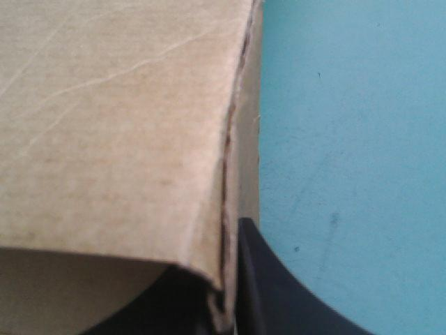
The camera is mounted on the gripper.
Query: Depth-wise, which is further back, point <347, 116> or point <281, 249>?
Result: point <347, 116>
Query: Point <317, 212> is how far from the camera? (in centimetres) Digits only.
Result: 27.6
Query: Where along the depth axis is point <311, 52>, counting from the camera? (in centimetres) Digits only.
Result: 35.4
Query: Estimate the distance from the camera to point <295, 281>. (in centimetres) Digits only.
Result: 7.9
Query: what depth is point <320, 240> at
(in centimetres) Digits only.
Result: 26.5
Query: distance camera point <391, 161>
(in centimetres) Digits only.
Result: 28.8
